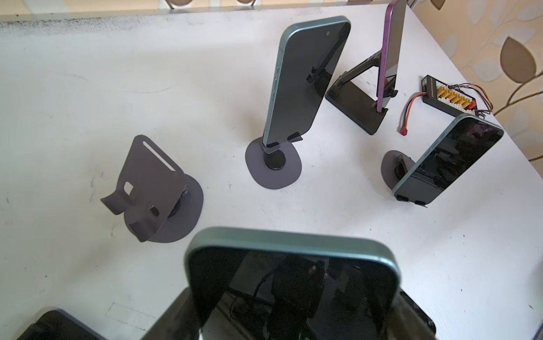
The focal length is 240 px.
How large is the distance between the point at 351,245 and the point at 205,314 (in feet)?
0.19

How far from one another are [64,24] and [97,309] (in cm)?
36.8

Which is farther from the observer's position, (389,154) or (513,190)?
(513,190)

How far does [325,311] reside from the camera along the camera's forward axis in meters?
0.08

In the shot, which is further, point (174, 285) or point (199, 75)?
point (199, 75)

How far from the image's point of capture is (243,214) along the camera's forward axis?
12.35 inches

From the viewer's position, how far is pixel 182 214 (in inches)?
11.69

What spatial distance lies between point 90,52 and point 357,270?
0.44m

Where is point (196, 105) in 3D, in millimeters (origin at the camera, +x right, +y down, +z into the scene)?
(-110, -90, 362)

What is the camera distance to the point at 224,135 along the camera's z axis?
1.158 ft

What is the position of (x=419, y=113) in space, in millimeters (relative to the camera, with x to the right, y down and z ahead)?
(317, -112, 475)

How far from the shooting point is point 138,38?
0.39m

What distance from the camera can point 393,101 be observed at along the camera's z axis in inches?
18.57

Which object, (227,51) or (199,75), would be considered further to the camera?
(227,51)

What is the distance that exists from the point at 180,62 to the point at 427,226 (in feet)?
1.55

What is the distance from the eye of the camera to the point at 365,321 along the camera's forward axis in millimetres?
80

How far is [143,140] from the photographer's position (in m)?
0.20

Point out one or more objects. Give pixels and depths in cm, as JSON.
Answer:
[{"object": "empty stand", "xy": [151, 188], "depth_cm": 22.1}, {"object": "round-base stand", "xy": [273, 172], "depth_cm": 34.5}, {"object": "black folding stand", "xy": [355, 104], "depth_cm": 43.0}, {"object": "held phone", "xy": [293, 275], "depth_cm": 7.6}, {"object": "tilted phone", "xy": [450, 159], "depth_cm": 30.2}, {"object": "purple phone", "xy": [391, 50], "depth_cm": 31.8}]
